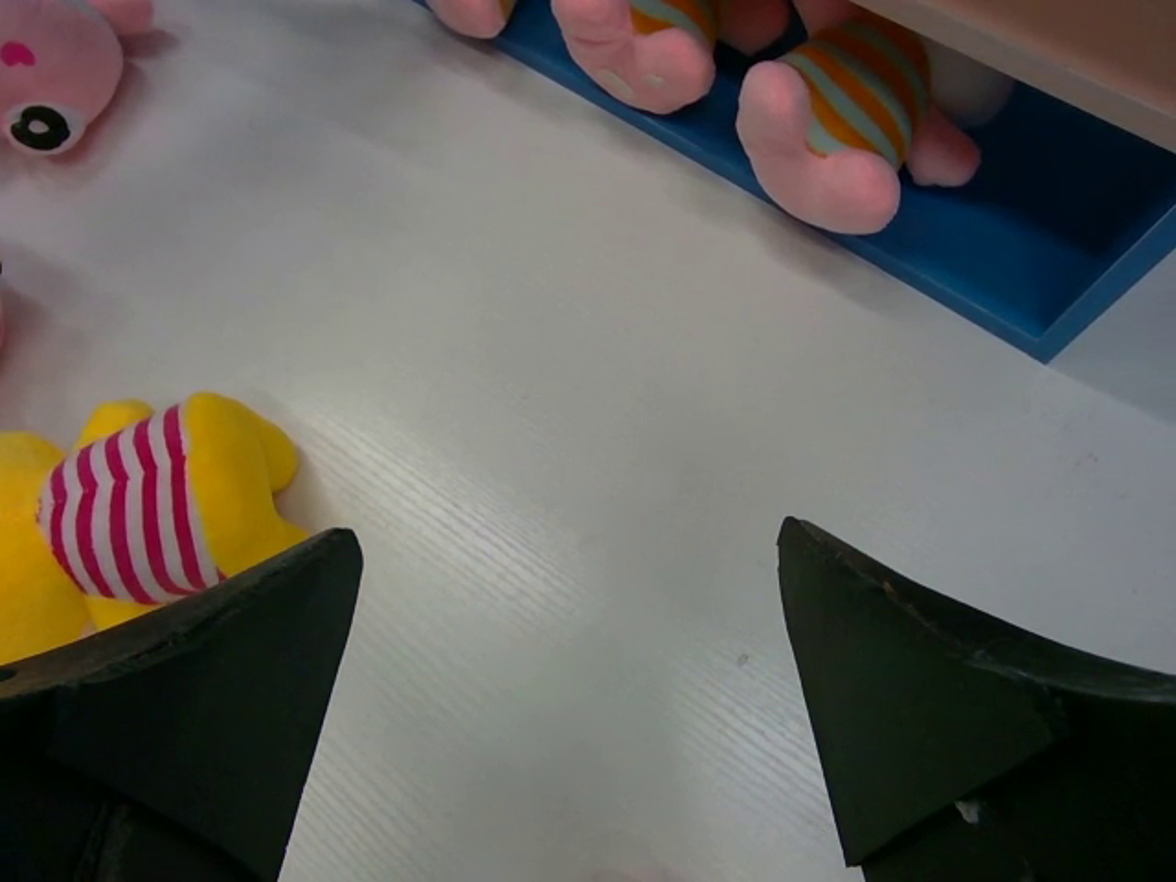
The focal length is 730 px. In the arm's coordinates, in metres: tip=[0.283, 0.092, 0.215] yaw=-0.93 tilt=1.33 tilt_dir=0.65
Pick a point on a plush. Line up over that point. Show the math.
Plush: at (133, 522)
Spot straight below the gripper: (602, 678)
Offset right in the image ≈ -0.179 m
Offset up in the image ≈ 0.050 m
Image right, in the arm's axes = (cos(yaw), sin(yaw)) = (cos(-0.93), sin(-0.93)) = (0.598, -0.802)
Image up, in the arm's axes = (-sin(yaw), cos(yaw)) = (0.802, 0.598)
Move = offset right × image right + offset up × image up = -0.179 × (0.598, -0.802) + 0.050 × (0.802, 0.598) = (-0.067, 0.173) m
Goal = tip + move = (0.283, 0.092) + (-0.067, 0.173) = (0.216, 0.265) m
Length of the move = √((-0.067)² + 0.173²) = 0.186 m
Already lined up (within 0.02 m)? 0.186 ≥ 0.02, so no
